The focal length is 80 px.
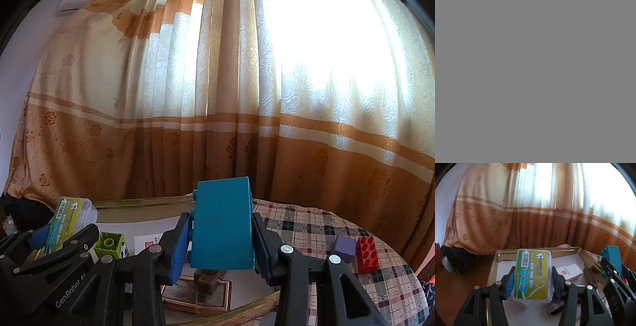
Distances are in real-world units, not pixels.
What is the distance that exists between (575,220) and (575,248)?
33.8 centimetres

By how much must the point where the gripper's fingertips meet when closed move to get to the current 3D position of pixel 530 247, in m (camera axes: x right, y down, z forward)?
(-0.033, -0.058, 0.831)

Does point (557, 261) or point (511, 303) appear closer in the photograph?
point (511, 303)

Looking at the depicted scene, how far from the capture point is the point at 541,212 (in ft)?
2.221

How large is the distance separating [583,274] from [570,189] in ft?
1.802

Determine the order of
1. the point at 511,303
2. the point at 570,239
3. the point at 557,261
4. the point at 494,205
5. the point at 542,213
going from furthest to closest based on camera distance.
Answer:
the point at 494,205 → the point at 542,213 → the point at 570,239 → the point at 557,261 → the point at 511,303

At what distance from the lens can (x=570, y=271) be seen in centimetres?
17.1

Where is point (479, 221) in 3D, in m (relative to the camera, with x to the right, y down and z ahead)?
(-0.589, -0.298, 0.656)

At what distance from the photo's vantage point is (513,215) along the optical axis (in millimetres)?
1013

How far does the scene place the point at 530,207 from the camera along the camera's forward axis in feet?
2.484

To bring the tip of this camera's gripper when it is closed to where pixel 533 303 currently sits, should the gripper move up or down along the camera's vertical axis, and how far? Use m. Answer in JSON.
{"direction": "down", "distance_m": 0.072}

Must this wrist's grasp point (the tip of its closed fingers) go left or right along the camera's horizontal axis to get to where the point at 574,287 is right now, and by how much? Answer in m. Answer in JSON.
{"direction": "right", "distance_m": 0.043}

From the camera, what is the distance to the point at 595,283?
0.123 meters

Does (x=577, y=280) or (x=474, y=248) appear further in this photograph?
(x=474, y=248)

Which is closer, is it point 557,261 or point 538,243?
point 557,261

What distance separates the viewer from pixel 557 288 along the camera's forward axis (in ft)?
0.239

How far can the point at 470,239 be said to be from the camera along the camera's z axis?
630 millimetres

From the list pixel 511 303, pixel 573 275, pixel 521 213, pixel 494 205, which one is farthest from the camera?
pixel 521 213

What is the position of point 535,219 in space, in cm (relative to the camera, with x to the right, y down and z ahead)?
(1.8, -31.8, 77.4)

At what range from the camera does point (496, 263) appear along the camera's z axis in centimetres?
18.0

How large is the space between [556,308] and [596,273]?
0.184 meters

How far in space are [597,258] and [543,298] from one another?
34.7cm

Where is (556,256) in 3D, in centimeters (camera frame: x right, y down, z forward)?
(7.9, 2.5, 25.1)

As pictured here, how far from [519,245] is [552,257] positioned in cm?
96.8

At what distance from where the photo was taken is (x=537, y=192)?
0.635 meters

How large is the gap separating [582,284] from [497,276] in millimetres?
223

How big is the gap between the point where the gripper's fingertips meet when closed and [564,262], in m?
0.151
